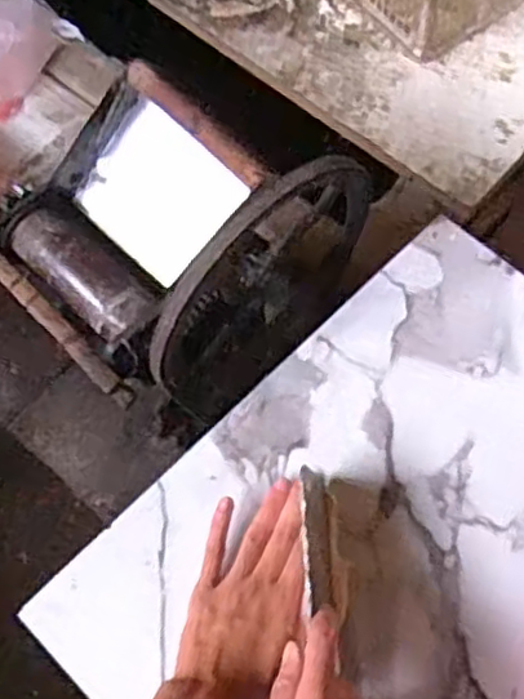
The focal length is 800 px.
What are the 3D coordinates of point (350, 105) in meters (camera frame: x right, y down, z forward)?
(0.123, -0.340, 1.094)

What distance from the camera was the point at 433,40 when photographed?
43.44 inches

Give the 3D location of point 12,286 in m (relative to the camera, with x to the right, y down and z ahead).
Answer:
(-0.222, -0.057, 0.745)

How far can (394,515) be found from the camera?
2.066 feet

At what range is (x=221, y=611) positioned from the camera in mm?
581

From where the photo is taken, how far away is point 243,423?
674 millimetres

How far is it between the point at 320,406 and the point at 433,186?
47.8 cm

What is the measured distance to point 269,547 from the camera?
61.3 centimetres

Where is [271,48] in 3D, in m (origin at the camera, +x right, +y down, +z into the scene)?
(0.015, -0.429, 1.130)

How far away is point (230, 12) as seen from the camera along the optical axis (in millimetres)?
1163

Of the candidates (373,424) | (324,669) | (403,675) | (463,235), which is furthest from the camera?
(463,235)

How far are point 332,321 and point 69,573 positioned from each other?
29.6 cm

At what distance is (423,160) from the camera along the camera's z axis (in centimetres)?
104.8

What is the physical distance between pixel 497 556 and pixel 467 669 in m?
0.087

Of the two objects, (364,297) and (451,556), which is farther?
(364,297)

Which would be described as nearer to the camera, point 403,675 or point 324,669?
point 324,669

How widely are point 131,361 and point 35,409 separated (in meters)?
0.281

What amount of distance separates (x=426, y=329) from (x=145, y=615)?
1.079 ft

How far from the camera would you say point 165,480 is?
0.657 metres

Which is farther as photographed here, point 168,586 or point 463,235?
point 463,235

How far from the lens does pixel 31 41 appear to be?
1150 millimetres

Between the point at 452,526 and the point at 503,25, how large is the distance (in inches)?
32.74

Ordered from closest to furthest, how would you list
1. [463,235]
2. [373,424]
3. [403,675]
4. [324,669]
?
1. [324,669]
2. [403,675]
3. [373,424]
4. [463,235]
